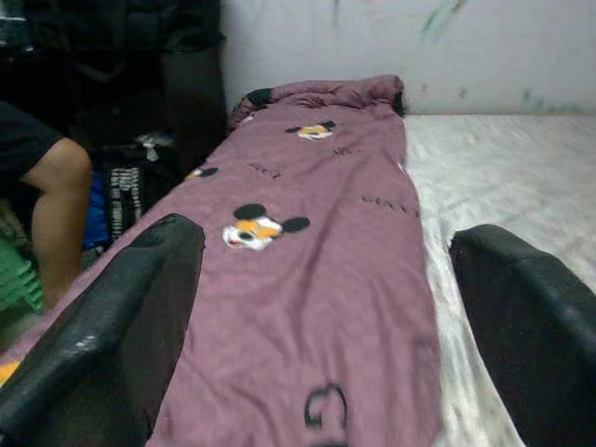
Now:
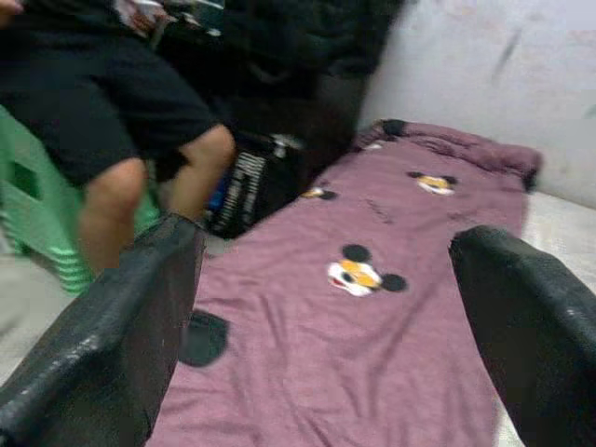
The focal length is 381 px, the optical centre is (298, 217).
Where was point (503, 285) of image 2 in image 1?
on the gripper
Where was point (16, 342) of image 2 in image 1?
out of view
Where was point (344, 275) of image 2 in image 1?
[240, 234]
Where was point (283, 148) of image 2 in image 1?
[153, 149]
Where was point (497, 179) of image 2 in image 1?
[370, 112]
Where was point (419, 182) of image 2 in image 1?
[298, 134]
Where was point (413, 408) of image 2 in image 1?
[344, 326]
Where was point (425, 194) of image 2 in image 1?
[306, 142]
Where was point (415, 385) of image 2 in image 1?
[340, 304]
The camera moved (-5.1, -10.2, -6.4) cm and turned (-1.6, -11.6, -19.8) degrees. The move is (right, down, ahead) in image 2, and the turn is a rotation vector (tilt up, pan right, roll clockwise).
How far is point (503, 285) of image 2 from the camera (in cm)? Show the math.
In image 1: it moves with the camera, so can't triangulate
Estimated depth ≈ 7.8 cm
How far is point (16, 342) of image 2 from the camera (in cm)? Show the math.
In image 1: out of view, so can't triangulate
Estimated depth ≈ 95.2 cm
